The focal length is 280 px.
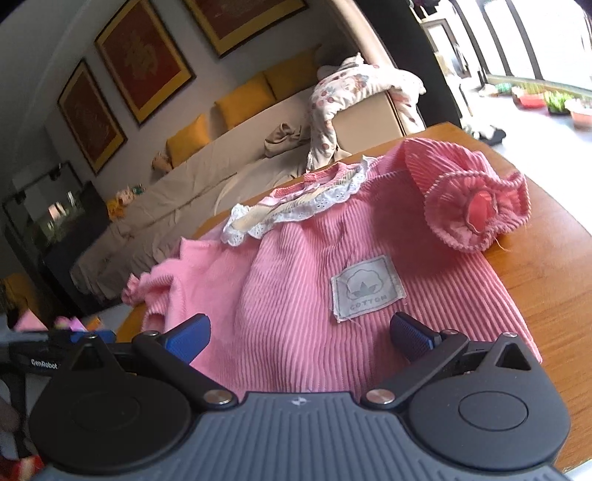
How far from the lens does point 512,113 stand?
5.226ft

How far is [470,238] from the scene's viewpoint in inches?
5.70

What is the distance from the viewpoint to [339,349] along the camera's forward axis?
0.519 feet

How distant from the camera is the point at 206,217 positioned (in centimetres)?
120.7

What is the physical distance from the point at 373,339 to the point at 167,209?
212.3cm

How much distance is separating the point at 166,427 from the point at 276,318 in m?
0.145

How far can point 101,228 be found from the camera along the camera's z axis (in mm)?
2206

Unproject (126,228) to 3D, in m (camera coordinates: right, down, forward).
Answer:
(-1.596, -0.204, 2.146)

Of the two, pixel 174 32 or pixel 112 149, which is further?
pixel 112 149

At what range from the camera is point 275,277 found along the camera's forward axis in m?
0.232

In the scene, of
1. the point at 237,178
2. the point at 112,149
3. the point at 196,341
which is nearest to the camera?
the point at 196,341

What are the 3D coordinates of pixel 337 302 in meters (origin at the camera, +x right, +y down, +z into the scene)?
(0.027, 0.038, 0.193)

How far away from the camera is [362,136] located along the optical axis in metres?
0.864

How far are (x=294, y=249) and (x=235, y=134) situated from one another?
1578mm

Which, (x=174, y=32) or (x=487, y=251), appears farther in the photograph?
(x=174, y=32)

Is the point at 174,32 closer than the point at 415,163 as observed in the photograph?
No

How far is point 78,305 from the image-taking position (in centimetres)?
180.5

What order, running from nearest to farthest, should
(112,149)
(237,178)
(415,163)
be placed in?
(415,163), (237,178), (112,149)

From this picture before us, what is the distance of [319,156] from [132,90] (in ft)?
6.333

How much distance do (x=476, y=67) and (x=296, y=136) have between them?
319.8 cm

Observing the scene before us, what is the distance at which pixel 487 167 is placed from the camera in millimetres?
144

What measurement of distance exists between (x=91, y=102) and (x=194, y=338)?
2929 mm

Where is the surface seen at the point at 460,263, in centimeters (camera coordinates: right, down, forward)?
(10.4, 0.9, 15.7)
